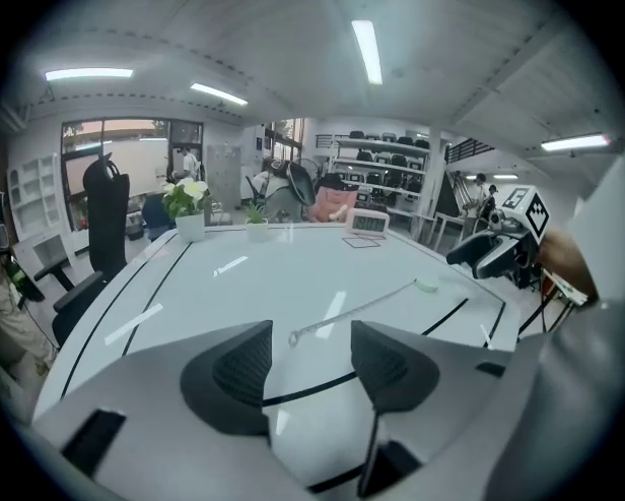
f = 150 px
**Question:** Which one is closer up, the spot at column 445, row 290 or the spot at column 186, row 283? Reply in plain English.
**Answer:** The spot at column 186, row 283 sits closer.

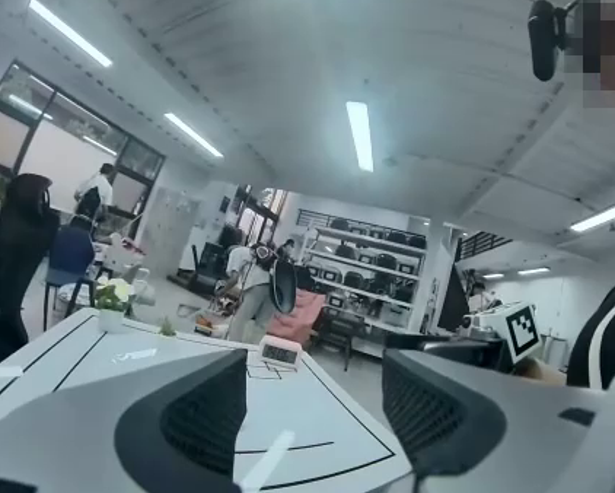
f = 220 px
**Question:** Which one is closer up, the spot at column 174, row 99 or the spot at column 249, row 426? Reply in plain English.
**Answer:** The spot at column 249, row 426 sits closer.

